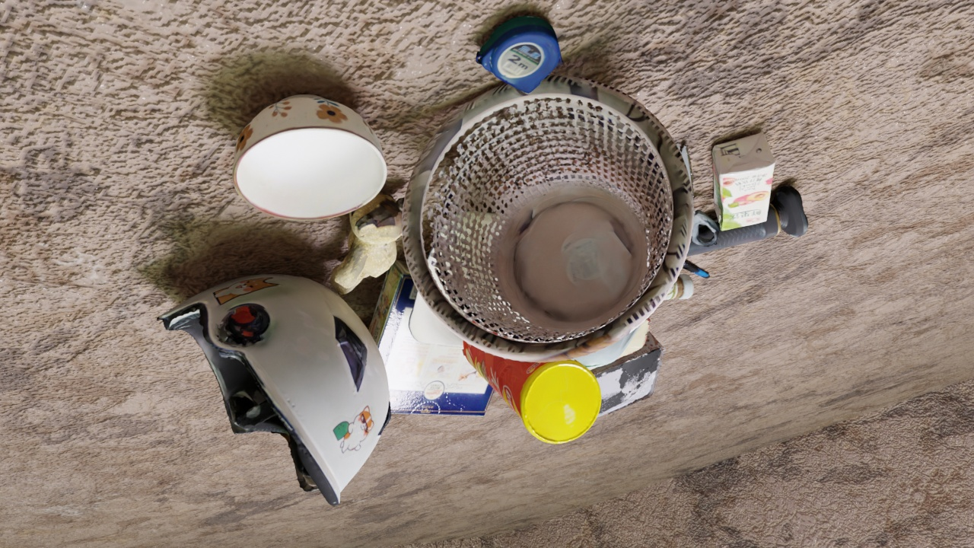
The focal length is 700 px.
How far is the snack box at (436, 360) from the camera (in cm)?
83.5
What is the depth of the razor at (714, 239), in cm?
83.8
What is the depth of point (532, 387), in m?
0.638
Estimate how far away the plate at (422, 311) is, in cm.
76.8
